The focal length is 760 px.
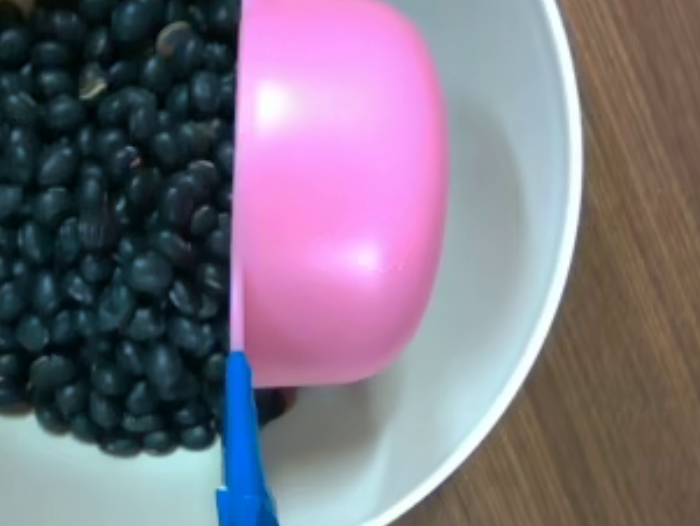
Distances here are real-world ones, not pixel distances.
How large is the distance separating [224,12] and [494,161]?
78 millimetres

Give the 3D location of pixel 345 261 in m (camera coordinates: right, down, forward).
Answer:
(-0.001, 0.000, 0.130)

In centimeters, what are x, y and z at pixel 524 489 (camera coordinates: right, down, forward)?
(6.1, 8.1, 27.4)

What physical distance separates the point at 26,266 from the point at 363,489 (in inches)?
3.57

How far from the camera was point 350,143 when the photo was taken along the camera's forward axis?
130mm

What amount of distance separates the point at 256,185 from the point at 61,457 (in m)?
0.088

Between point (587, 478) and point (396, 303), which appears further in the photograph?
point (587, 478)

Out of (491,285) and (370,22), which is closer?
(370,22)

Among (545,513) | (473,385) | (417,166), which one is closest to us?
(417,166)

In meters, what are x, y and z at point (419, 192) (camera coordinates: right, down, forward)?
(0.011, -0.012, 0.133)

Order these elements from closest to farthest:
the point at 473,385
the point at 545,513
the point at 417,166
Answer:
the point at 417,166
the point at 473,385
the point at 545,513

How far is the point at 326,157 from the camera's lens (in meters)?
0.128

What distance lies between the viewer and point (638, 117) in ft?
0.973

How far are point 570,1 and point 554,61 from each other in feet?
0.461

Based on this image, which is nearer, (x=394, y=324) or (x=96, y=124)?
(x=394, y=324)

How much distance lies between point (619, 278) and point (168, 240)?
184 mm

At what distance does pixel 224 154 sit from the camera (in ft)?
0.596

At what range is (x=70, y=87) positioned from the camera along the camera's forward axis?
0.581ft

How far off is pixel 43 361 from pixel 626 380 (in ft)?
0.696

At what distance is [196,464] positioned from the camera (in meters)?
0.179

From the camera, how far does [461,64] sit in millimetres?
181

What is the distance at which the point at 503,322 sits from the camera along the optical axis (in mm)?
164

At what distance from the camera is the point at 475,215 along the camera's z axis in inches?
7.07
